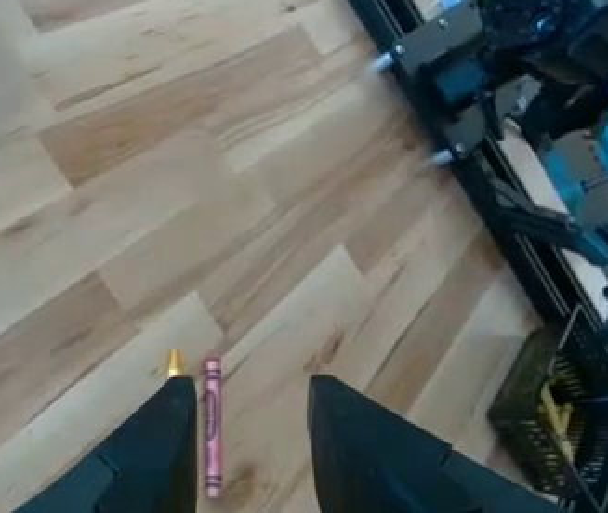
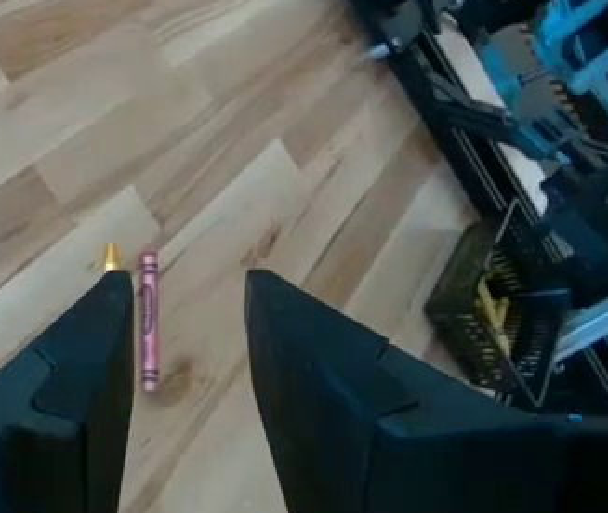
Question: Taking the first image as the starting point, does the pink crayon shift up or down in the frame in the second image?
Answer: up

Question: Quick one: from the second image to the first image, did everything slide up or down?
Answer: down

